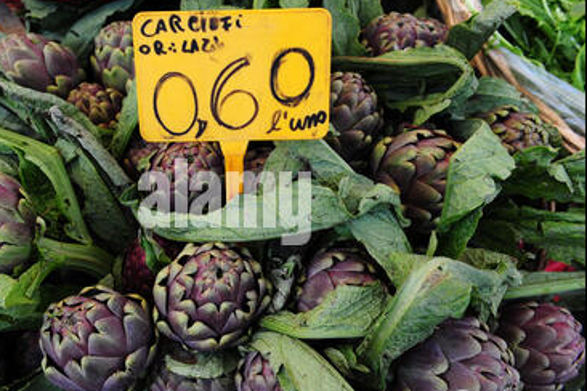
How far does the camera sit from the price tag on stick located at (233,79)? Use cm.
about 69.5 centimeters
Please tell me the depth of the point at (214,297) as seen from the camera. Use cm.
about 64.1 centimeters
Depth of the point at (377,287) from the viewer? Use cm.
about 66.4 centimeters
Estimate the camera's range to the artichoke located at (457,382). Use cm.
about 64.5 centimeters
Is distance camera to the green leaf located at (429,308) smaller than 32 centimeters? Answer yes or no.
no
Along the viewing direction, how far away is the artichoke stem located at (76,257)? Use cm.
about 72.0 centimeters
How far does the camera sit from the point at (473,201)? Use cm.
about 67.7 centimeters
How far is the point at (260,111) from where the picture was taken? Use cm.
about 70.2 centimeters
